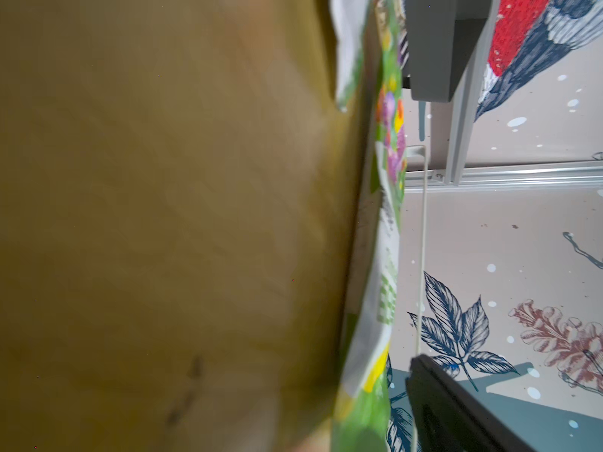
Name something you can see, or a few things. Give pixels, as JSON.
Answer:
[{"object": "green zinnia seed bag", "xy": [386, 274]}, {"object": "shelf", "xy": [131, 234]}]

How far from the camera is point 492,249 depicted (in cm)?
56.8

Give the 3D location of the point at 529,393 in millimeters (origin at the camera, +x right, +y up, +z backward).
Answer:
(408, -282, -476)

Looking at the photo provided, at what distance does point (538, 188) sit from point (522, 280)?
19.6 cm

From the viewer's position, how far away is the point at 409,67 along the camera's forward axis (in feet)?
0.794

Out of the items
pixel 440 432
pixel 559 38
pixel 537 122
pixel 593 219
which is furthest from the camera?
pixel 593 219

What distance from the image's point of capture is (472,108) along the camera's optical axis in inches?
16.71

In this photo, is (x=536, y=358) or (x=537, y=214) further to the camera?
(x=537, y=214)

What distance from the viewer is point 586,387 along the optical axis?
451mm

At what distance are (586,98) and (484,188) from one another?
0.220 meters

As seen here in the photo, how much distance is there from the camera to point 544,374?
1.562 feet

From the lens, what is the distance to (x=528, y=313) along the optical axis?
1.675 feet

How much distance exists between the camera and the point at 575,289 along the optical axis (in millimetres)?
494

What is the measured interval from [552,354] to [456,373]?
0.161 meters

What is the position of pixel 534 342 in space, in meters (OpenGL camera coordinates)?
(0.435, -0.203, -0.494)

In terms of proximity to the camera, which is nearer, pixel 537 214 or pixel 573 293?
pixel 573 293

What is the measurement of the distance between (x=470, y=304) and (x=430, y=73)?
488mm

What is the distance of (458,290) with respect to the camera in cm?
57.1
